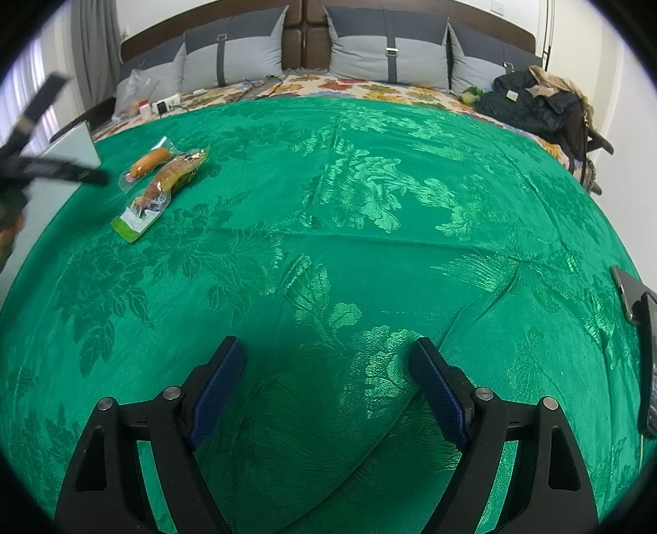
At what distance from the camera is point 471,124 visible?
0.366 m

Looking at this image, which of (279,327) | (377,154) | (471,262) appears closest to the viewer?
(279,327)

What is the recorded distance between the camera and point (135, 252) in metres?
0.164

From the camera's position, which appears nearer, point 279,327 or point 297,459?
point 297,459

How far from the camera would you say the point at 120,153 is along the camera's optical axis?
329mm

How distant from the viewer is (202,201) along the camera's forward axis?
20.1 centimetres

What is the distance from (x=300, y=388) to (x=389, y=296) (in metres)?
0.069

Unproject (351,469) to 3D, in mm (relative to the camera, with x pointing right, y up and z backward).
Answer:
(10, -86, -84)

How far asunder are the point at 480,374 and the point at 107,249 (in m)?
0.295

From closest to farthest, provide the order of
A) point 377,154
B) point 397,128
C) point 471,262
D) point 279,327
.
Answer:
point 279,327, point 471,262, point 377,154, point 397,128

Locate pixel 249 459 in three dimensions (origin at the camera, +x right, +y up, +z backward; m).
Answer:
(-0.034, -0.084, -0.085)

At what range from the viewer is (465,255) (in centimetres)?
15.9

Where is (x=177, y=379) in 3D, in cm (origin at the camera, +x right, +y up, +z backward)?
(-7.8, -5.8, -10.7)

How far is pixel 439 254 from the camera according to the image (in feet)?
0.522

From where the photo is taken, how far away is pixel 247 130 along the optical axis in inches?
12.06

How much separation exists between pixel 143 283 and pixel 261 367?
108mm

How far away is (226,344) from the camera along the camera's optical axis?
0.337 ft

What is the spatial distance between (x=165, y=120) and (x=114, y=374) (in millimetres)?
552

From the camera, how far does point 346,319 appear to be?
0.429 ft

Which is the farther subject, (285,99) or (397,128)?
(285,99)

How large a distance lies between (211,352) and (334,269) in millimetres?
84

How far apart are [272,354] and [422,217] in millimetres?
143

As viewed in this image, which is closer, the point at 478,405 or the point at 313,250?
the point at 478,405
